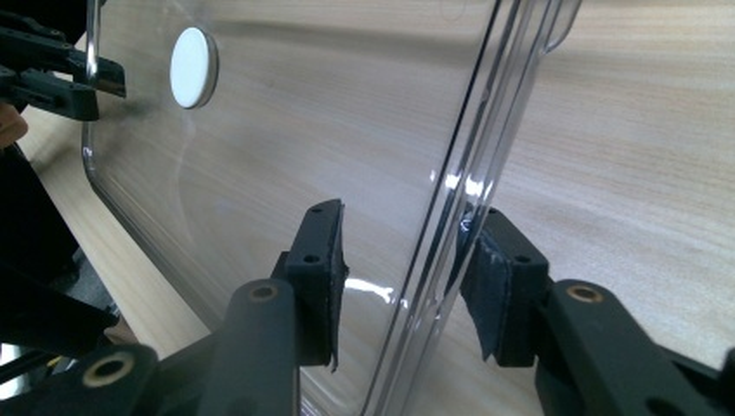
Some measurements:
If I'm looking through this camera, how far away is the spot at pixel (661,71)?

12.0cm

